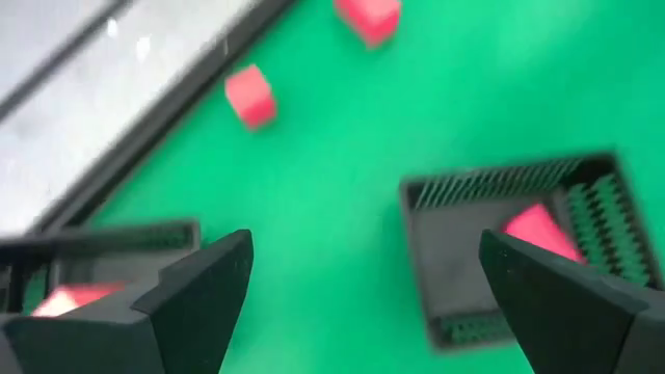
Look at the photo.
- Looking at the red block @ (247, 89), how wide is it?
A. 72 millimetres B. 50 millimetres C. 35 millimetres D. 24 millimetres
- C
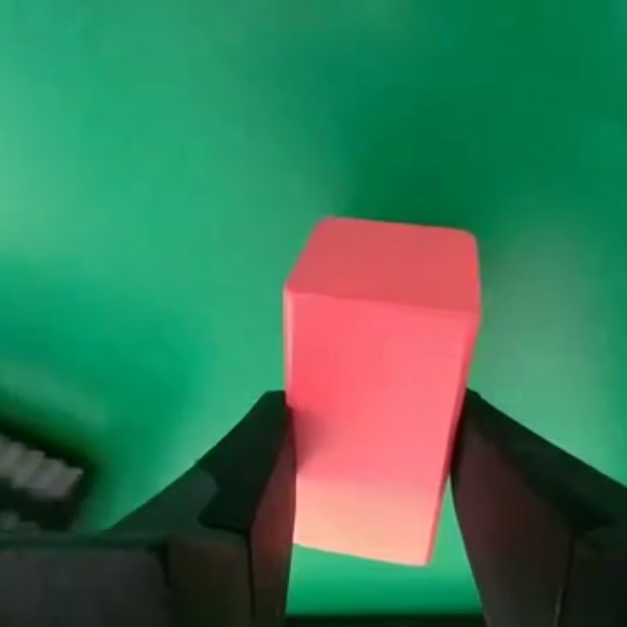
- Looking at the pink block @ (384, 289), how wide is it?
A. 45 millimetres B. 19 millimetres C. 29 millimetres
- C
